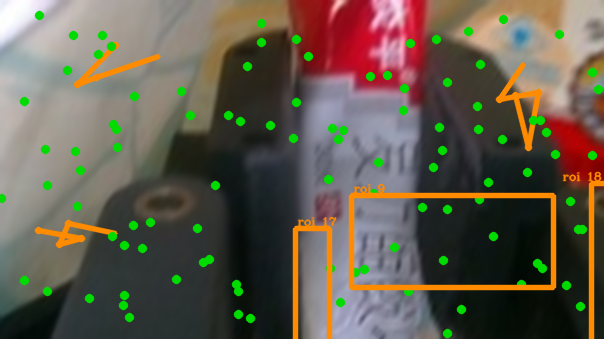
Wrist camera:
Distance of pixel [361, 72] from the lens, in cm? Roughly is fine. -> Approximately 8 cm.
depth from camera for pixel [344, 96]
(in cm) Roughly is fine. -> Looks like 8 cm.
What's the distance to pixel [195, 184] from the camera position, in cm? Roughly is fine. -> I'd say 8 cm.
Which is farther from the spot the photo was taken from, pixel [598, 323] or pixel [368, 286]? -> The more distant is pixel [368, 286].
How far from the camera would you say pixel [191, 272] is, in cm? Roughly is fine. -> Estimated at 6 cm.
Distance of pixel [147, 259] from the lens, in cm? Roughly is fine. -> It's 6 cm away.
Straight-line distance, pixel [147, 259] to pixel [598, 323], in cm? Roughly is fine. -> Roughly 4 cm in a straight line.
